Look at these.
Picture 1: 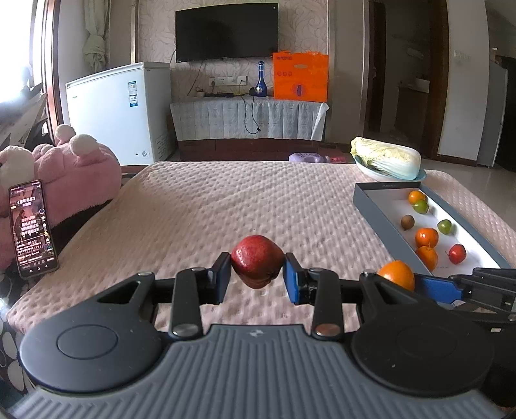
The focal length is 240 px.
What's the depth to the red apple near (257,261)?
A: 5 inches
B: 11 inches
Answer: A: 5 inches
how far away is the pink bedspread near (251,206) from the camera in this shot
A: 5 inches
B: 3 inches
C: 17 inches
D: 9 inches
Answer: C: 17 inches
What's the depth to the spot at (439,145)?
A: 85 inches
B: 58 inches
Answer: A: 85 inches
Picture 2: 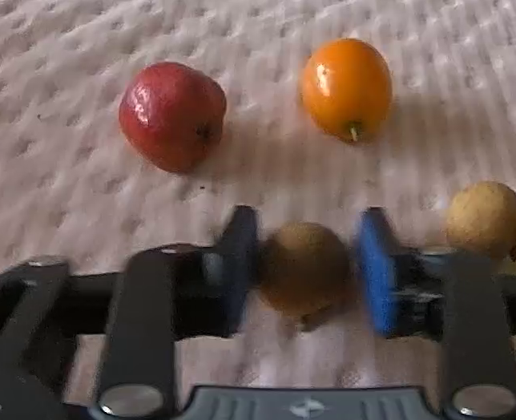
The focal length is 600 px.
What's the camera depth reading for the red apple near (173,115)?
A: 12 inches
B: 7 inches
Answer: B: 7 inches
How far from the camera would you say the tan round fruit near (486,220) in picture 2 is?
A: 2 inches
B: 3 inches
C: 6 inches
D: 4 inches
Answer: C: 6 inches
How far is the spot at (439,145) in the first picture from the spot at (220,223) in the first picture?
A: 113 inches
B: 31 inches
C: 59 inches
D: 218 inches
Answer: A: 113 inches
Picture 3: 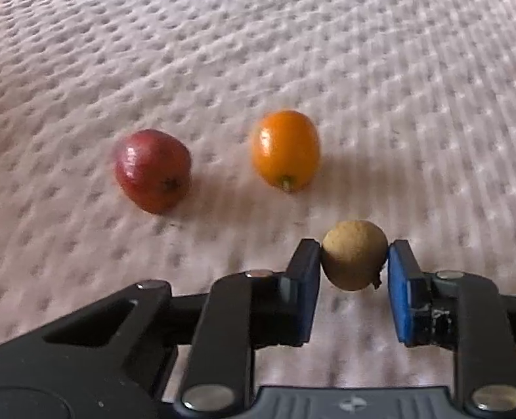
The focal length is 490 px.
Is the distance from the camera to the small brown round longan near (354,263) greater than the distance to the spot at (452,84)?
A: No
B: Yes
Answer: A: No
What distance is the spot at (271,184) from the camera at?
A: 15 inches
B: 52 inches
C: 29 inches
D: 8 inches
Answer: D: 8 inches
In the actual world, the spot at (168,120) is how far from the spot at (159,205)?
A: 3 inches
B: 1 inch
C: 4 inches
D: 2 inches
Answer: A: 3 inches
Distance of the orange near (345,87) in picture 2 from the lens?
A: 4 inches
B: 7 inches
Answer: B: 7 inches
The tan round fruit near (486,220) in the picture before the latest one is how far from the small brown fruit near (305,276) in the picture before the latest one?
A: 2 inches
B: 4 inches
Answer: A: 2 inches
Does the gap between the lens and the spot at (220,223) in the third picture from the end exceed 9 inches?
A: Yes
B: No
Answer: A: Yes
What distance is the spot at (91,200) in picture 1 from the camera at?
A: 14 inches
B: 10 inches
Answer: A: 14 inches
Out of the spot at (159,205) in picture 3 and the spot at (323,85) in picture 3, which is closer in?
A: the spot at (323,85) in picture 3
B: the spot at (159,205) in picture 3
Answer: B: the spot at (159,205) in picture 3
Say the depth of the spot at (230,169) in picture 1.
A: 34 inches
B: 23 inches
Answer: B: 23 inches
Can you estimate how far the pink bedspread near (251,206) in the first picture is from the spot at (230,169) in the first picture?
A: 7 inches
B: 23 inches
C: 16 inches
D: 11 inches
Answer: A: 7 inches
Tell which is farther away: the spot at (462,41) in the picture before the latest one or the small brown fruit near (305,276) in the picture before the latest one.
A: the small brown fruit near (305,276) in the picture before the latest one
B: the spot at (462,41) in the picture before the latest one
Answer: B: the spot at (462,41) in the picture before the latest one
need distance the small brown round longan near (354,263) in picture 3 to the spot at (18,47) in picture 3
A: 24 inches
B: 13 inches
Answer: B: 13 inches
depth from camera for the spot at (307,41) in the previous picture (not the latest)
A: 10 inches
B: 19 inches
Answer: A: 10 inches
